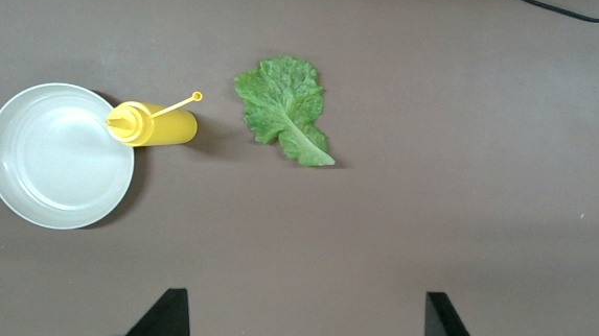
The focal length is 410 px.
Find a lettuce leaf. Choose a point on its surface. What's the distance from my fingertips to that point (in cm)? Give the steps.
Where the fingertips would meet: at (310, 300), depth ≈ 16.4 cm
Lettuce leaf: at (283, 109), depth ≈ 54.1 cm
Forward = object depth - fingertip depth = 54.1 - 16.4 = 37.7 cm
Right of the fingertips ≈ -6.0 cm
Down from the fingertips ≈ -12.0 cm
Total distance = √(forward² + right² + down²) = √(37.7² + (-6.0)² + (-12.0)²) = 40.0 cm
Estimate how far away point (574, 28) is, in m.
0.55
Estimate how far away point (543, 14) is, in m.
0.55
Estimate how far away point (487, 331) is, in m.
0.57
